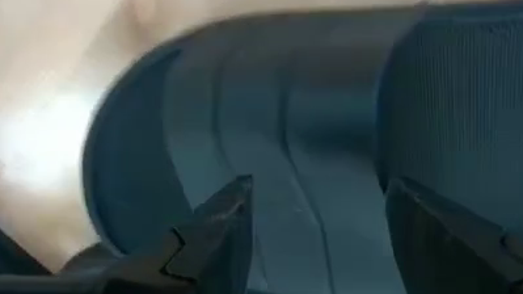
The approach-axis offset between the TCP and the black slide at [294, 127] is 2 centimetres.
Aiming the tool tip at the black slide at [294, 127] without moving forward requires 0 centimetres left and 1 centimetre up.
